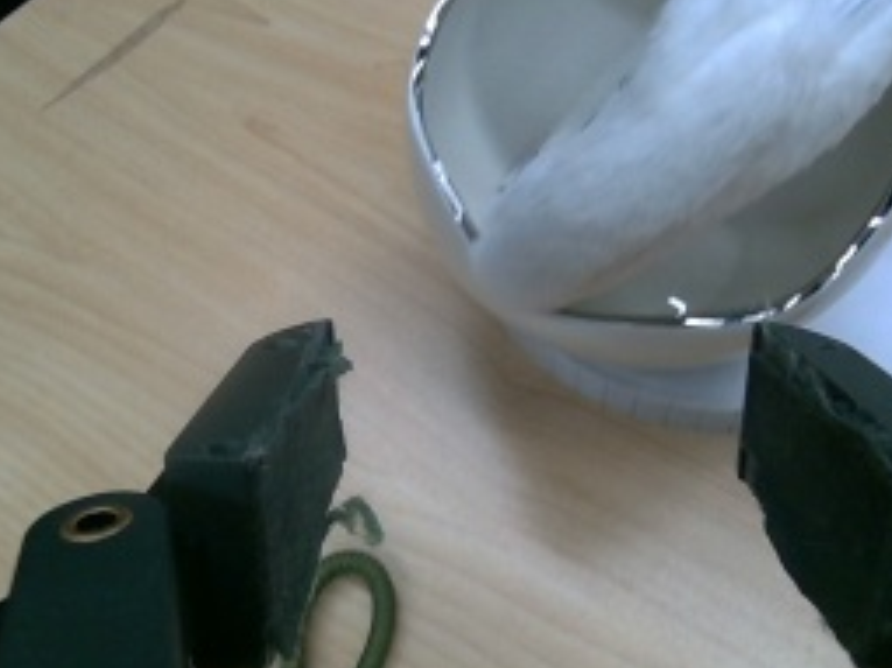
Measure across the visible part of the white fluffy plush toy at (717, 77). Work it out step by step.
True size: about 3.7 cm
Endpoints: (654, 21), (810, 161)
Size in pixels = sqrt((810 - 654)^2 + (161 - 21)^2) = 210 px
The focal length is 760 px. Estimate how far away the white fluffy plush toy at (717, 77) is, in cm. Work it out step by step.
Depth = focal length * true size / size in pixels = 760 * 3.7 / 210 = 13.4 cm
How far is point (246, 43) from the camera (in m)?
0.35
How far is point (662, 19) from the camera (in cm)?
13.1
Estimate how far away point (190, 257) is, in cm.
29.2
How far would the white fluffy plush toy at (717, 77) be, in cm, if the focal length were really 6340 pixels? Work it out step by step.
Depth = focal length * true size / size in pixels = 6340 * 3.7 / 210 = 111.7 cm
